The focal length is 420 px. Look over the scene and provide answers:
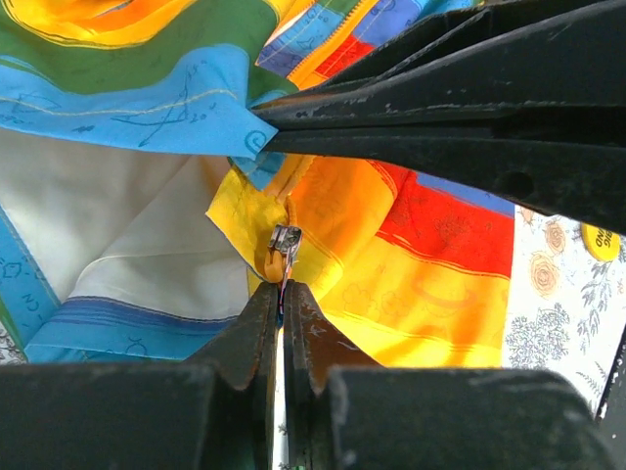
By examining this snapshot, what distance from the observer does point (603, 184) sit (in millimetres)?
92

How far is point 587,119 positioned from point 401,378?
0.292ft

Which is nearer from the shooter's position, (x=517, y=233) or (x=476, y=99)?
(x=476, y=99)

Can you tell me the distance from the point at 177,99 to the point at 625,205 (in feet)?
0.394

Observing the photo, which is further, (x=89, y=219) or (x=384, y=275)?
(x=384, y=275)

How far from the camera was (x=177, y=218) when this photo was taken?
217 mm

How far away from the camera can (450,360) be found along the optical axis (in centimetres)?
28.7

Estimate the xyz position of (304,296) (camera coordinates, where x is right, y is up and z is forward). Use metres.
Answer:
(-0.003, -0.018, 0.123)

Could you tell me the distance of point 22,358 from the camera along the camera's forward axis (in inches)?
7.10

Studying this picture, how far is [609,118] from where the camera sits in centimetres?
9.2

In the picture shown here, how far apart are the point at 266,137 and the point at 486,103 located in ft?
0.188

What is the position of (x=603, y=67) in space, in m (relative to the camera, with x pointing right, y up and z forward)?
(0.057, 0.033, 0.084)

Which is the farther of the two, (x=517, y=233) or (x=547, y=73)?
(x=517, y=233)

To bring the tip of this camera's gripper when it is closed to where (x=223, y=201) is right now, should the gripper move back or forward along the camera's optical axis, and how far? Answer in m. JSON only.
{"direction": "back", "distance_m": 0.022}

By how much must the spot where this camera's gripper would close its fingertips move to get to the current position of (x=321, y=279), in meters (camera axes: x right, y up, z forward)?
(0.014, -0.004, 0.083)

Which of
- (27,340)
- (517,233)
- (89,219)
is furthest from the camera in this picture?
(517,233)

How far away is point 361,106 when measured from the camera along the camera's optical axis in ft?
0.371

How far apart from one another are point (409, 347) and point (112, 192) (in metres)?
0.201

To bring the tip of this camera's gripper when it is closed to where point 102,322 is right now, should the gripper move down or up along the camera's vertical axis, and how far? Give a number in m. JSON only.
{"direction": "down", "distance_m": 0.020}

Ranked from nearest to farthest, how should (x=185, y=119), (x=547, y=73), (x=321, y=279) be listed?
(x=547, y=73)
(x=185, y=119)
(x=321, y=279)

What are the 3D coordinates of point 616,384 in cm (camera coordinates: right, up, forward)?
(26.5, -13.1, 37.6)

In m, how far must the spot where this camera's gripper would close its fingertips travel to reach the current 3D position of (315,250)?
0.091

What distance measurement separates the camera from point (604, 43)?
0.083 metres

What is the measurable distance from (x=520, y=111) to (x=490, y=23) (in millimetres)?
44

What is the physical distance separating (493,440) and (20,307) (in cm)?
21.1

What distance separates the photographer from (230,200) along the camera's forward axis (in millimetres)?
129

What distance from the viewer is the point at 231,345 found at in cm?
8.5
